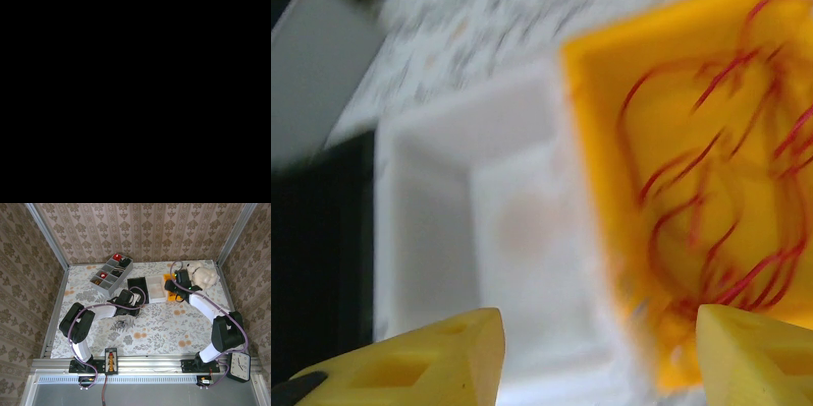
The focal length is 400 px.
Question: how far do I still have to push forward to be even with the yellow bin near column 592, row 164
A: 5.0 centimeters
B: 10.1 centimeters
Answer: B

